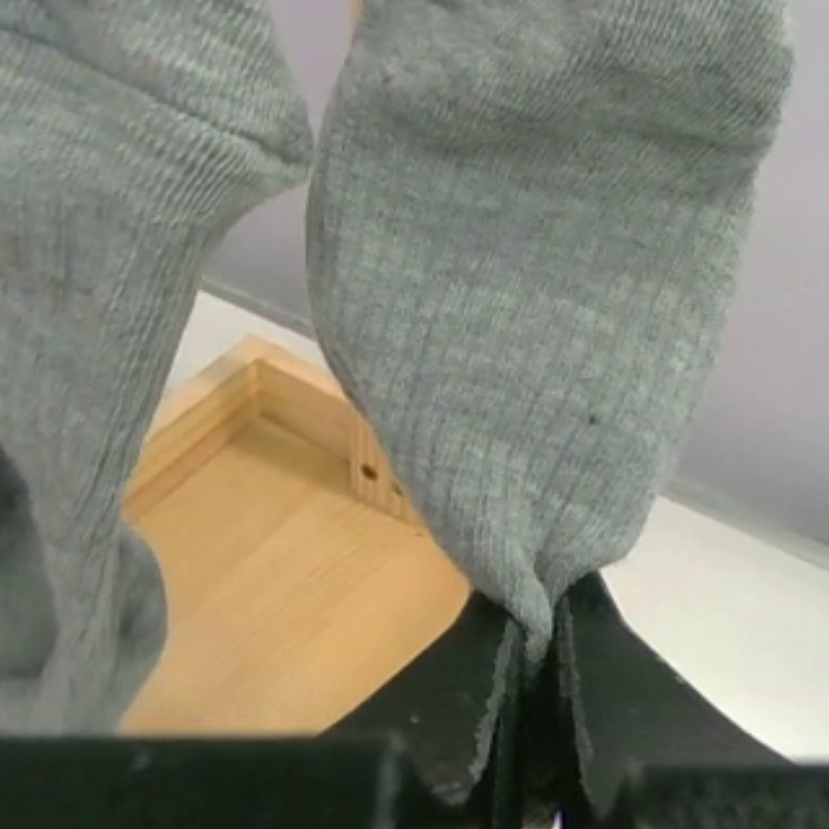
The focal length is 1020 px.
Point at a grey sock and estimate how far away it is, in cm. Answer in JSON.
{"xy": [553, 115], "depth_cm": 11.2}
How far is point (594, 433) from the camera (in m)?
0.123
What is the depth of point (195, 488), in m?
0.561
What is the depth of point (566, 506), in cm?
12.2
